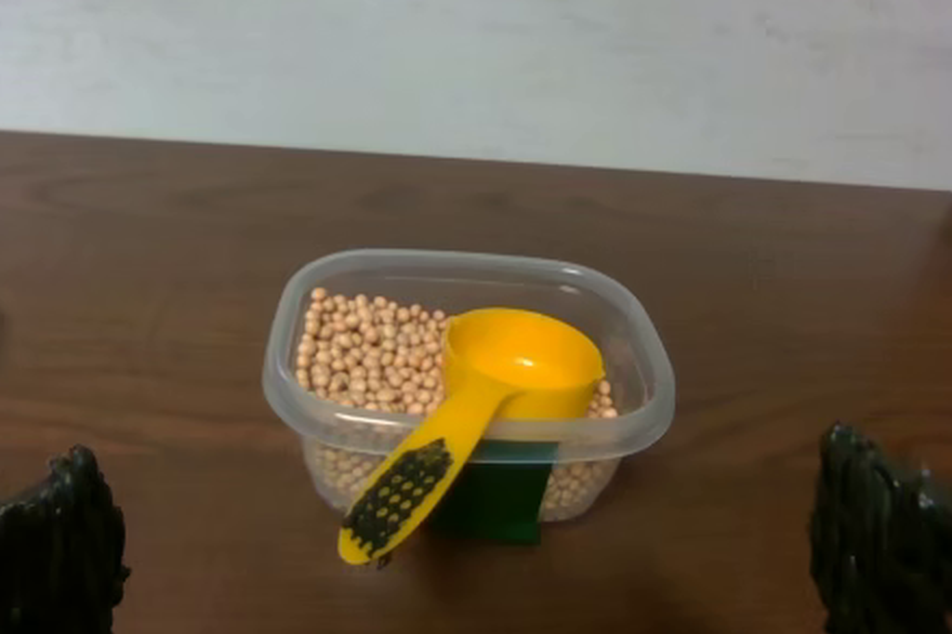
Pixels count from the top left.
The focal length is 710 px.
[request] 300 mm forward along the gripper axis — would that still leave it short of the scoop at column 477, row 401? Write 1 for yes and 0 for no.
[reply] 0
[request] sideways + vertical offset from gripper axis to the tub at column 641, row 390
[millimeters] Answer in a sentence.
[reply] In the tool frame, pointing the fingers straight at the tub at column 641, row 390 calls for a shift of 77 mm right and 92 mm down.
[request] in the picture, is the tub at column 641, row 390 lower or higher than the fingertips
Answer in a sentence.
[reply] The tub at column 641, row 390 is higher in the picture.
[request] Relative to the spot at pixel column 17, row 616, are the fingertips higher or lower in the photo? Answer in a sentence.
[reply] In the photo, the fingertips appear higher than the spot at pixel column 17, row 616.
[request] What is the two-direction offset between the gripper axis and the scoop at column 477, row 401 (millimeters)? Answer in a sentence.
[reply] To line the gripper up with the scoop at column 477, row 401 in its own frame, it should move 10 mm right and 75 mm down.
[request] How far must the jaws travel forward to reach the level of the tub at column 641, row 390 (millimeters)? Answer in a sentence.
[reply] To be level with the tub at column 641, row 390, the gripper must still advance 166 mm.
